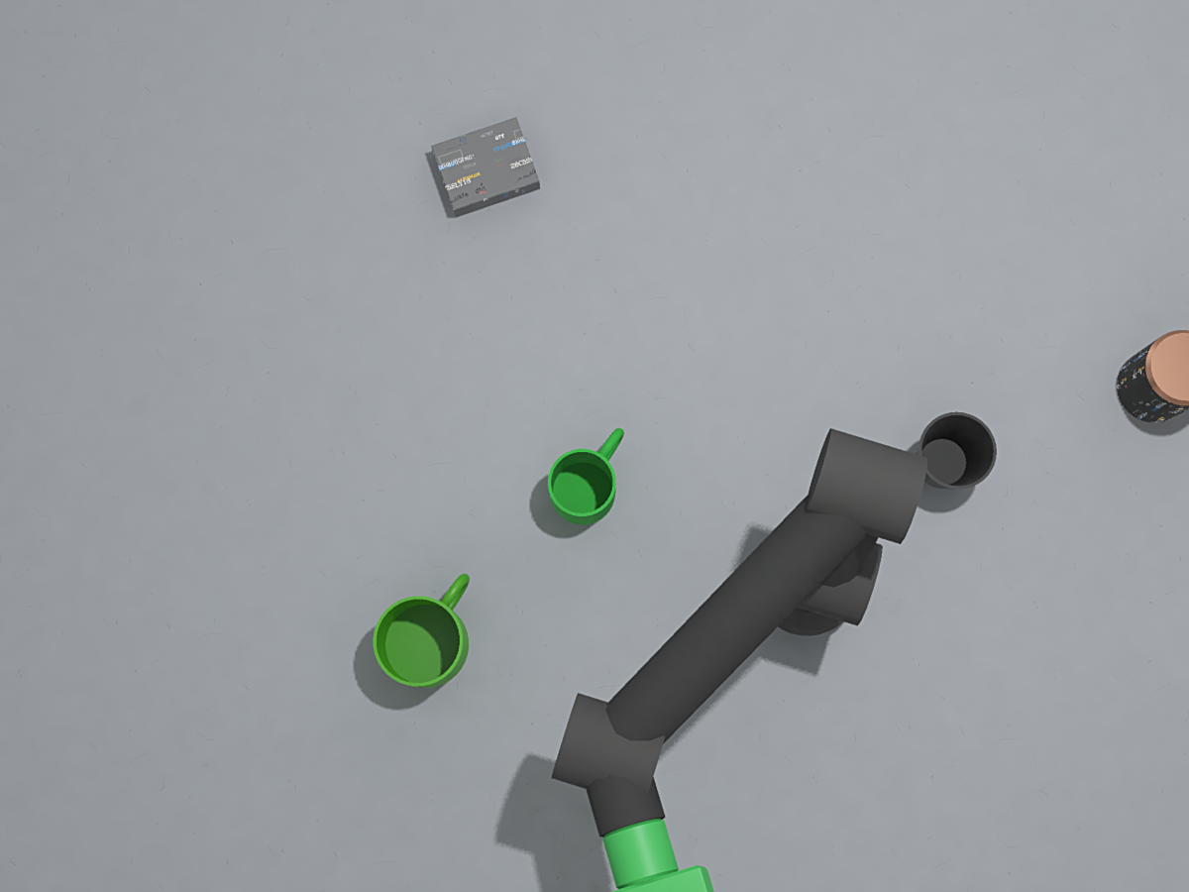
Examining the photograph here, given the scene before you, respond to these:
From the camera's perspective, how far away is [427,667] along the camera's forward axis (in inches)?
72.26

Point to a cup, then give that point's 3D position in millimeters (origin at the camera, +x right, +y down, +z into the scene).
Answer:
(957, 451), at (366, 5, 1866)

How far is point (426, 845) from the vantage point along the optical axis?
5.950 feet

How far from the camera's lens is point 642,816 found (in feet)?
5.21

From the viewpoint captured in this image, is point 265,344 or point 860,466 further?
point 265,344

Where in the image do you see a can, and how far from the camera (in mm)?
[1156,379], 1769 mm

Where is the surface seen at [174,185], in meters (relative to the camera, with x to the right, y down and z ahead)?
(-0.434, -0.269, 1.915)

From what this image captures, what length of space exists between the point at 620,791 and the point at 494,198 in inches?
25.09

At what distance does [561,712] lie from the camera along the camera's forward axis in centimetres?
183.2

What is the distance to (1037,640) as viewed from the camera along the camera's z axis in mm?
1841

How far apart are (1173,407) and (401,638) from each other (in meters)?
0.79

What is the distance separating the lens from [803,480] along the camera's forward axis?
1.87 m

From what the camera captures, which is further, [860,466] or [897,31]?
[897,31]

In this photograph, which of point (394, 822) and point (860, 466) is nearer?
point (860, 466)

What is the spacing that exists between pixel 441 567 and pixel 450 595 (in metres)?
0.08

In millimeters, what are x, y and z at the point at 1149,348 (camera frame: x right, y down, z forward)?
(534, -94, 1780)

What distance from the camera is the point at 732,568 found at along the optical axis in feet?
6.08

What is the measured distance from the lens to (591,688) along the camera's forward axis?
183.6 cm

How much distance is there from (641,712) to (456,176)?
609mm
